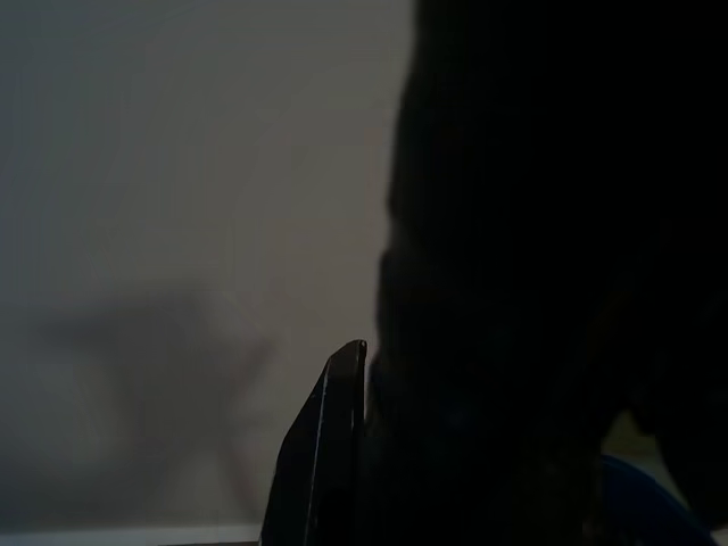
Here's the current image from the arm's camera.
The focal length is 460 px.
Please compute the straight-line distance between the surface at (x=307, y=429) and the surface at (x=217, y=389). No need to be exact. 30 cm
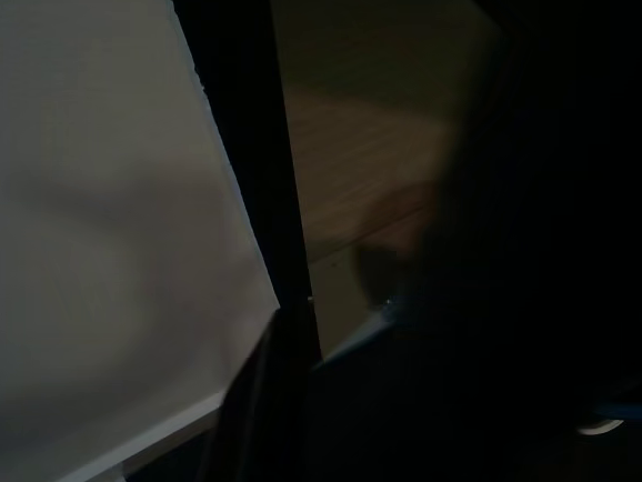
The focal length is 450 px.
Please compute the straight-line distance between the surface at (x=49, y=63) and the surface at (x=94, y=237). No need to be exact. 11 cm
